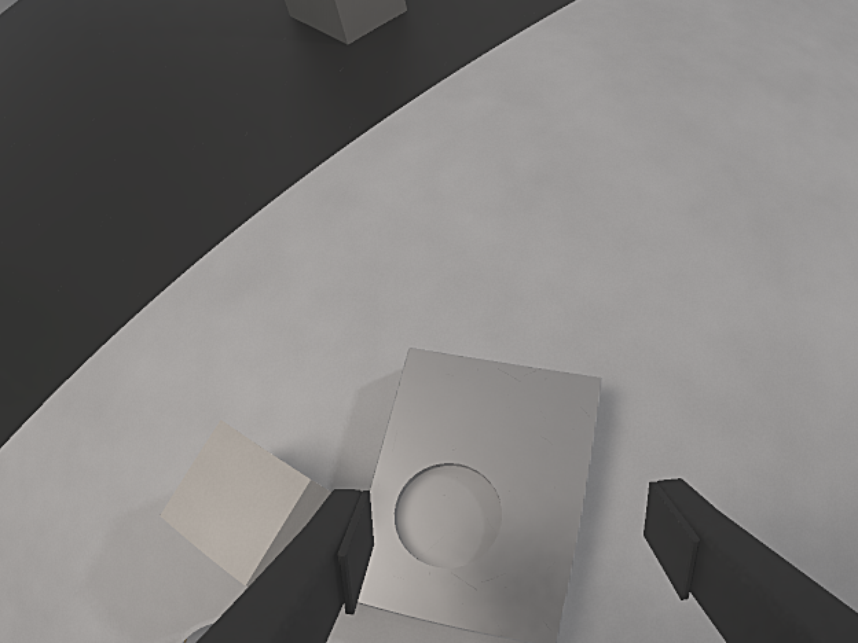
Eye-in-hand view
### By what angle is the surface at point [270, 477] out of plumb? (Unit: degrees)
90 degrees.

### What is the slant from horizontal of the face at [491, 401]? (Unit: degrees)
0 degrees.

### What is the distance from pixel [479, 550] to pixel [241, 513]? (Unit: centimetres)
7 cm.

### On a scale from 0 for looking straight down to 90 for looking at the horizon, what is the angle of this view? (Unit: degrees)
29 degrees.

